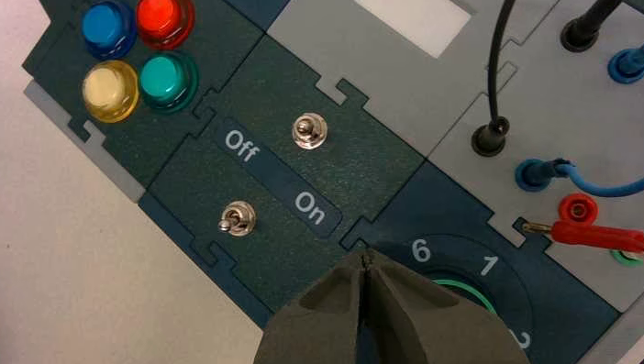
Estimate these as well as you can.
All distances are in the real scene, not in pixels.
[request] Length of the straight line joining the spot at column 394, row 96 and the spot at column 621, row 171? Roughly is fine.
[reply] 10 centimeters.
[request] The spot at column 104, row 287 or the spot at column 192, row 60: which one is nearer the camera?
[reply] The spot at column 192, row 60.
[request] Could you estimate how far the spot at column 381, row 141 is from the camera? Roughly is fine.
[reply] 17 centimeters.
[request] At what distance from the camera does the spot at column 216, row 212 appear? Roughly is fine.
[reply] 19 centimeters.
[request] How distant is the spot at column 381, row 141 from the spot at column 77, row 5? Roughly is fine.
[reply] 18 centimeters.
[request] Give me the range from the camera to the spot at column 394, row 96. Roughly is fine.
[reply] 17 centimeters.
